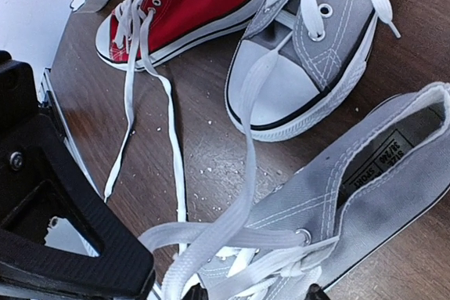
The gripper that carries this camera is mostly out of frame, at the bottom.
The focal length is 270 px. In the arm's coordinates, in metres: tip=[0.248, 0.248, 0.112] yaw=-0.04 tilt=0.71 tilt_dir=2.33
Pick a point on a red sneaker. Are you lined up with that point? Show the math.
Red sneaker: pixel (182, 8)
Going straight down, the gripper lands at: (294, 266)
Error right in the picture: about -0.103 m
Error up in the picture: about 0.191 m
Picture right, in the arm's axes = (cos(yaw), sin(yaw)) = (cos(-0.04), sin(-0.04)) = (0.999, -0.040)
Picture up, in the arm's axes = (-sin(yaw), cos(yaw)) = (0.040, 0.999)
Move = error right * picture right + error up * picture up = -0.103 * (0.999, -0.040) + 0.191 * (0.040, 0.999) = (-0.095, 0.195) m
Target = tip + move = (0.248, 0.248) + (-0.095, 0.195) = (0.153, 0.443) m
Length of the move = sqrt((-0.095)^2 + 0.195^2) = 0.217 m
Lined up (within 0.02 m)? 0.217 >= 0.02, so no
